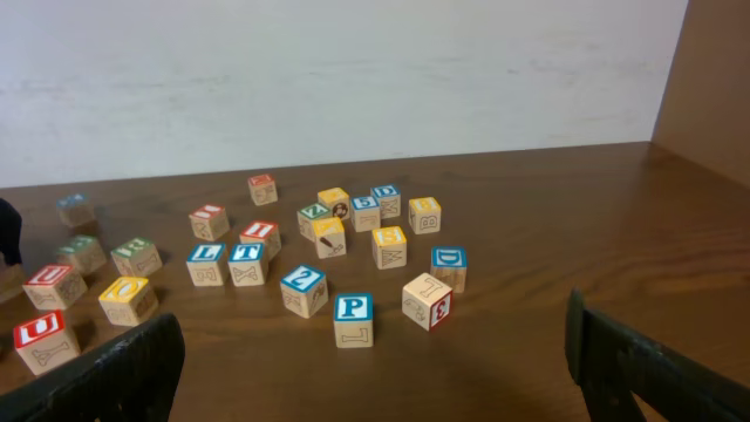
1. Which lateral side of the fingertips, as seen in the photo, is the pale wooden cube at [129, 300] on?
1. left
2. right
1
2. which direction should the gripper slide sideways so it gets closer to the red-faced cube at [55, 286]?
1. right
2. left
2
